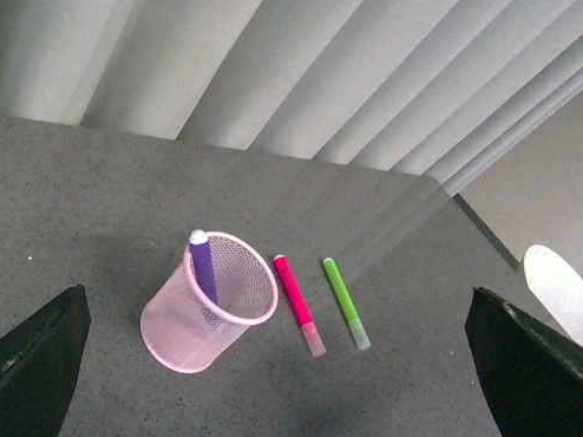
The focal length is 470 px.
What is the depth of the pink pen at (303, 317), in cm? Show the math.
Real span ≈ 13.2 cm
Opposite edges: (277, 255), (320, 355)
Span in the image = √((320 − 277)² + (355 − 255)²) = 109 px
Distance = focal length × real span ÷ span in the image = 470 × 13.2 ÷ 109 = 56.9 cm
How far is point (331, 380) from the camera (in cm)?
50.4
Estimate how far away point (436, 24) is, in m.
0.69
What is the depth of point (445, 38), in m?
0.74
